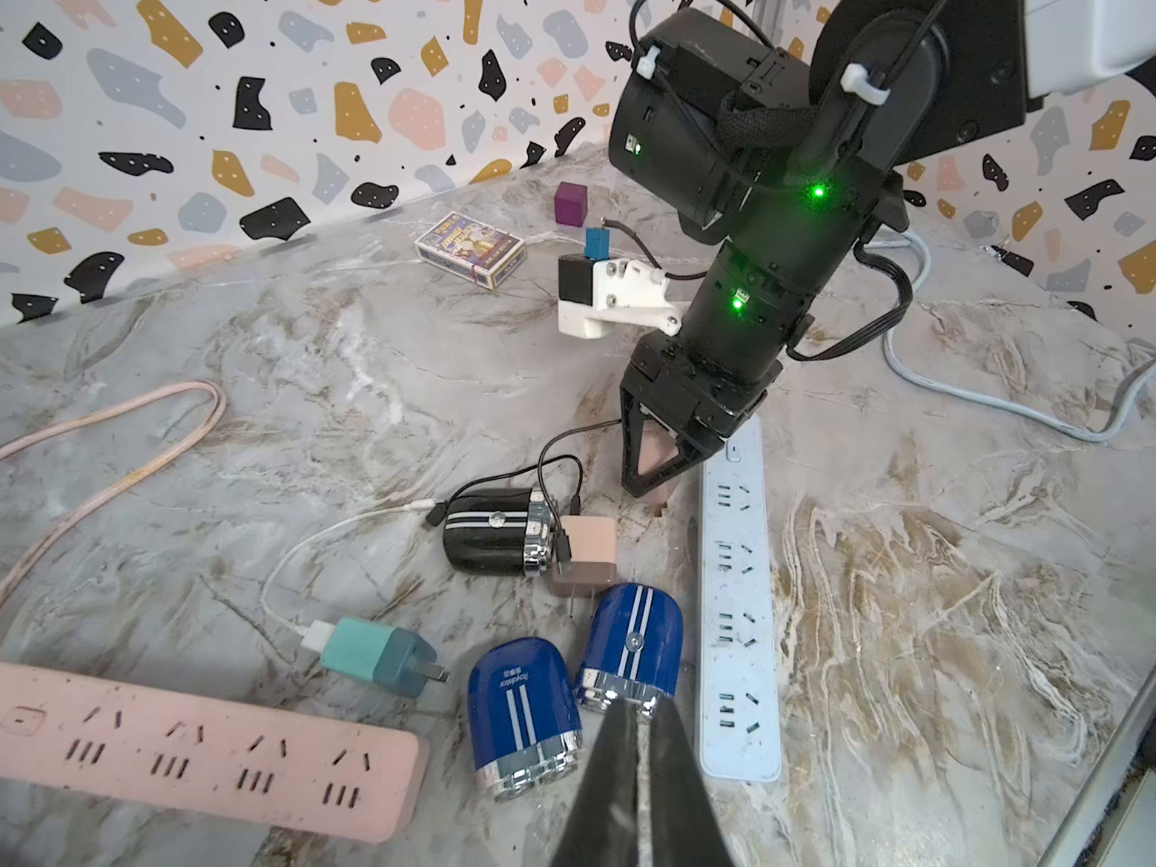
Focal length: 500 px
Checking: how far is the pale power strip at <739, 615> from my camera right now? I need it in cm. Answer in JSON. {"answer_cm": 30.2}
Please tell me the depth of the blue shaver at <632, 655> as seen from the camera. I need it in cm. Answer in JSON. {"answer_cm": 28.1}
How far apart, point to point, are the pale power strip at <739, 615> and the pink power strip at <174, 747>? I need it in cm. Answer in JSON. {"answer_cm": 29.5}
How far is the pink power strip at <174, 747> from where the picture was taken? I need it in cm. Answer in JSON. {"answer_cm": 24.1}
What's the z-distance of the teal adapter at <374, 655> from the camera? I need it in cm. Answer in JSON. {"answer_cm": 26.3}
